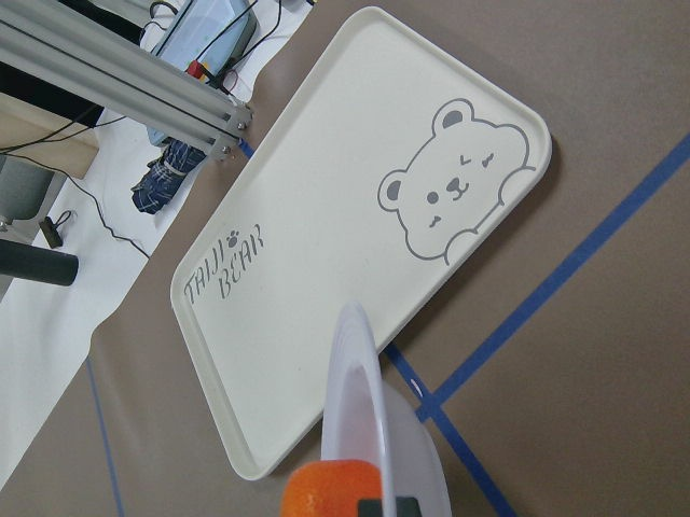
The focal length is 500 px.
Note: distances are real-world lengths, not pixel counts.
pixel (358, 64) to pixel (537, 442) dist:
35.3 cm
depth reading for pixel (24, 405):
110.0 cm
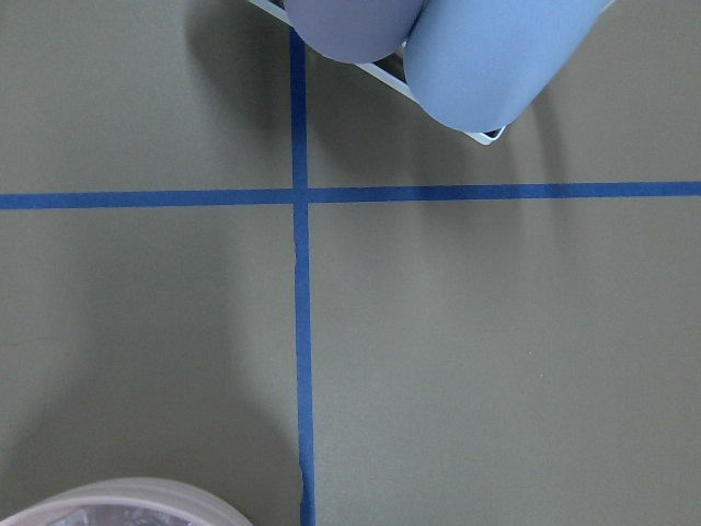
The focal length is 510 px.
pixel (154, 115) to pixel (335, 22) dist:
15.0 cm
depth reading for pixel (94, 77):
33.3 cm
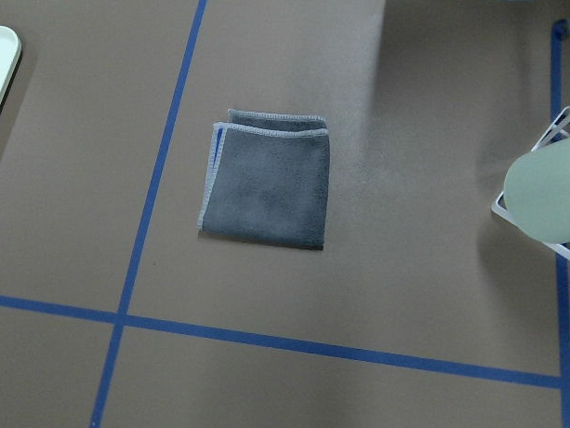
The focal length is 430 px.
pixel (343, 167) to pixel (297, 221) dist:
7.6 cm
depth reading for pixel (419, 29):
47.7 cm
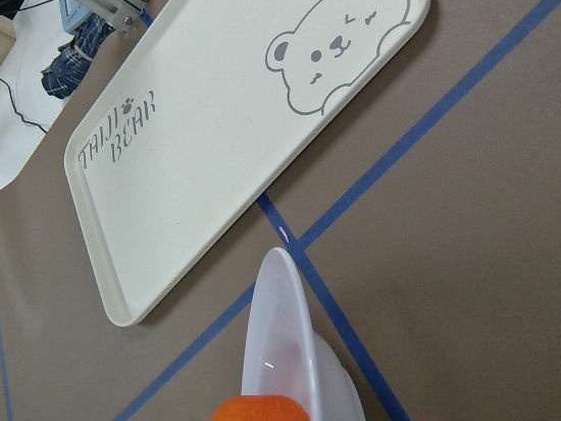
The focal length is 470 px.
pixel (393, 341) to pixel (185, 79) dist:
31.8 cm
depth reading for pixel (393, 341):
27.8 cm
